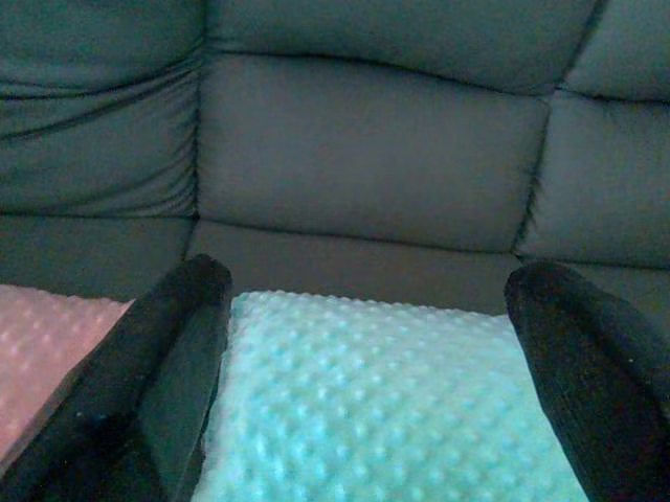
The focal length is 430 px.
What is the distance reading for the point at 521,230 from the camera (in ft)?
2.14

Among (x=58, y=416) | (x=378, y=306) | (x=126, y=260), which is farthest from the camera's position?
(x=126, y=260)

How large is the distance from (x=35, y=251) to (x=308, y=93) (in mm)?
385

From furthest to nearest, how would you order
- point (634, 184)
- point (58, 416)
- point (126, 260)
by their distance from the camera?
point (634, 184)
point (126, 260)
point (58, 416)

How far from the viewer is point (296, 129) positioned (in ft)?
1.84

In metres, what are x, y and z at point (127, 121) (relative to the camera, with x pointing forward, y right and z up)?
(0.533, -0.263, 0.160)

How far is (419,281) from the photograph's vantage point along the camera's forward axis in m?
0.57

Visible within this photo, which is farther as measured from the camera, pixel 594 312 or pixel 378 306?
pixel 378 306

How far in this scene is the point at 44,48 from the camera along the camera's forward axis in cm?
47.2

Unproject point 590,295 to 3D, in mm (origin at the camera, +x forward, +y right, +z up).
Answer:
(77, 47, -9)

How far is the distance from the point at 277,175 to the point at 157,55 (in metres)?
0.21

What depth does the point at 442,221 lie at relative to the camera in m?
0.61

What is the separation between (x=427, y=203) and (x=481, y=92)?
6.89 inches

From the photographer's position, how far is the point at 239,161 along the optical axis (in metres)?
0.57

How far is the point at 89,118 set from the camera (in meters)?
0.52

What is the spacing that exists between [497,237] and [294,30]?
0.41 meters

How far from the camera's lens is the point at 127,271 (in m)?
0.50

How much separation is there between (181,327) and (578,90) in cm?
71.0

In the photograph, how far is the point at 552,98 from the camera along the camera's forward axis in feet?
2.02

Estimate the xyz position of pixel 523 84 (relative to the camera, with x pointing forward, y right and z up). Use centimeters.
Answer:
(59.7, 27.0, 23.4)

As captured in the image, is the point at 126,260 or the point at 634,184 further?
the point at 634,184

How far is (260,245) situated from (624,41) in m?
0.57

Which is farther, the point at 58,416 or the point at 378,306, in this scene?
the point at 378,306
